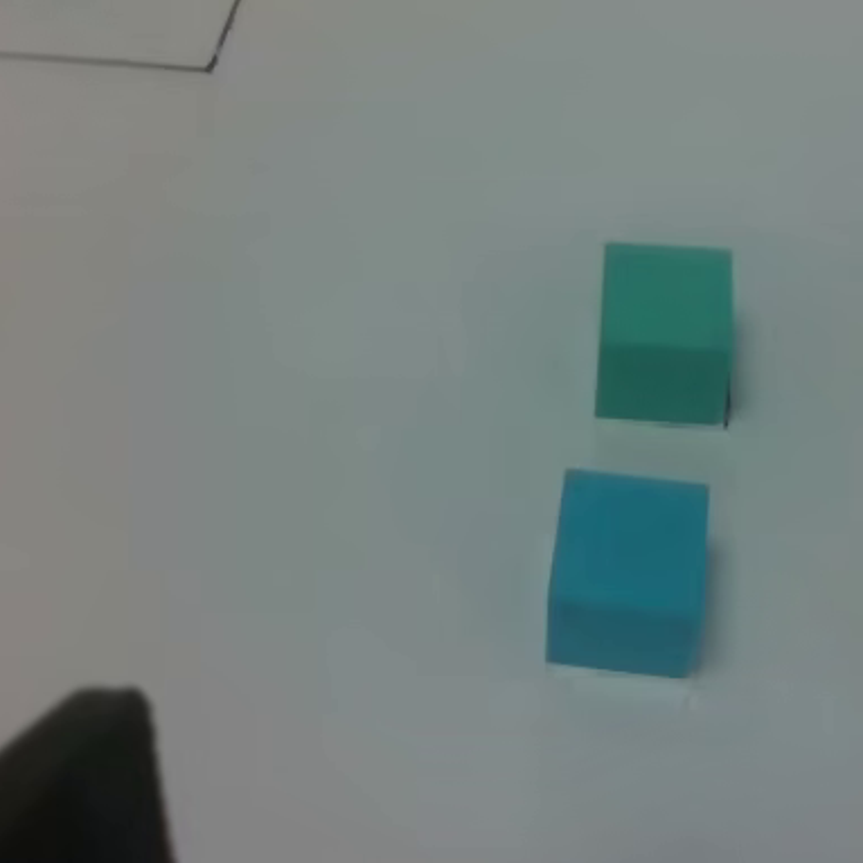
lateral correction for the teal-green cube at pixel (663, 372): Right.
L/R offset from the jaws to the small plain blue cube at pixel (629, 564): Right by 21 mm.
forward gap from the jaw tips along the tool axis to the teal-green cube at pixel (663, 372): 285 mm.
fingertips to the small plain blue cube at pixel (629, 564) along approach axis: 214 mm.
